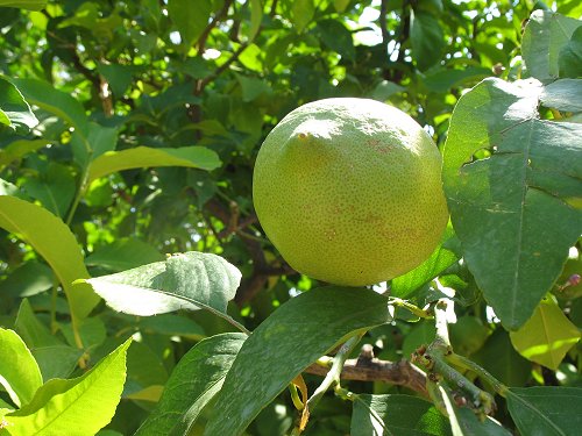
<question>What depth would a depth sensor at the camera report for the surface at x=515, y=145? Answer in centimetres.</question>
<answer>39.0 centimeters</answer>
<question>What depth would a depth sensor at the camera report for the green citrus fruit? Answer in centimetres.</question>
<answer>40.5 centimeters</answer>
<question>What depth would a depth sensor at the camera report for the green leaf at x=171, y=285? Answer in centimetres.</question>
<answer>46.9 centimeters</answer>
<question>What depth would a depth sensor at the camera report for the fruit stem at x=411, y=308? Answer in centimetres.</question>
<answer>44.6 centimeters</answer>
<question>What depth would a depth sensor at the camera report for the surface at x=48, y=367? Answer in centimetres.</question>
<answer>48.7 centimeters</answer>
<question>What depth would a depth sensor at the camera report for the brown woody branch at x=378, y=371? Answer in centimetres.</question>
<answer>48.8 centimeters</answer>
